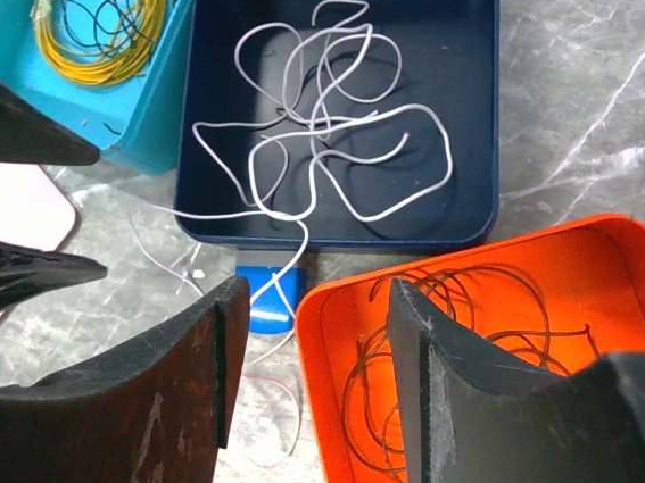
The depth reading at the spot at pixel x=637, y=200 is 0.28 metres.
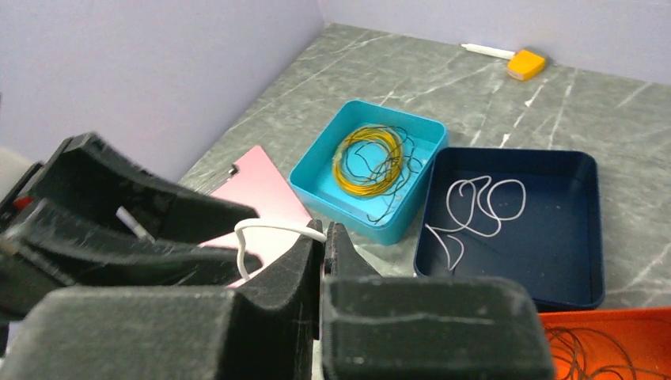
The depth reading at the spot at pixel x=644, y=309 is 0.30 metres.
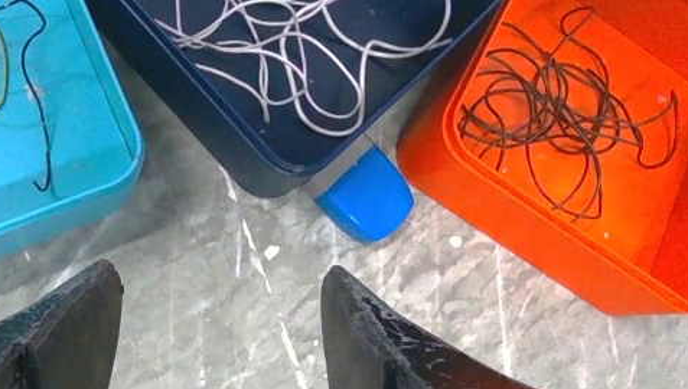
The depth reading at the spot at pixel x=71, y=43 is 0.31 metres.
